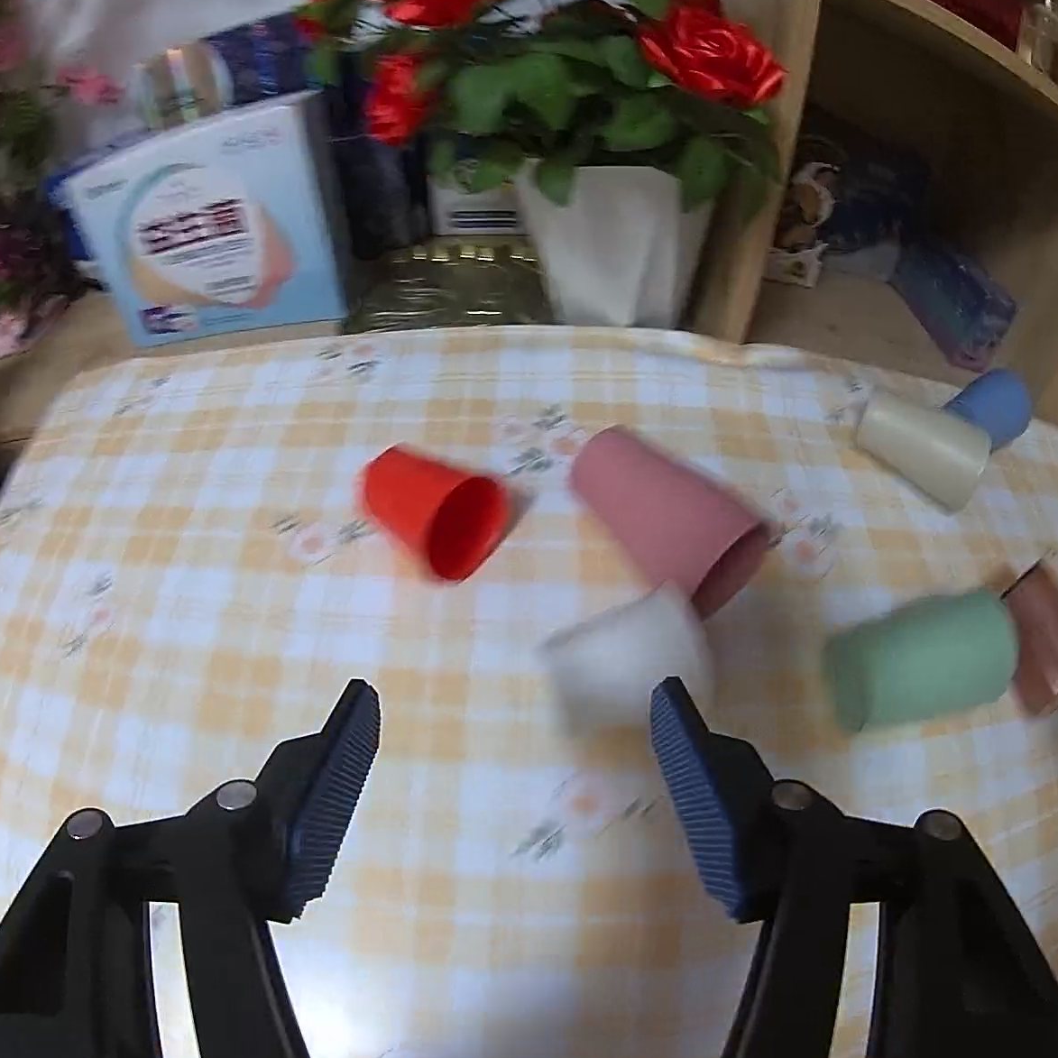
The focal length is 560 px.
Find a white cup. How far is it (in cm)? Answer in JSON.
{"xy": [944, 455], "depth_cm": 30.5}
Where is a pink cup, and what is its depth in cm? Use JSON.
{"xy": [684, 528], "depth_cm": 25.4}
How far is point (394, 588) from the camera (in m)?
0.307
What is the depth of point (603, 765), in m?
0.252
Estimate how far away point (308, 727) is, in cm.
26.2
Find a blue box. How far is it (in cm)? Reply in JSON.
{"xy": [212, 226], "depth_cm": 40.2}
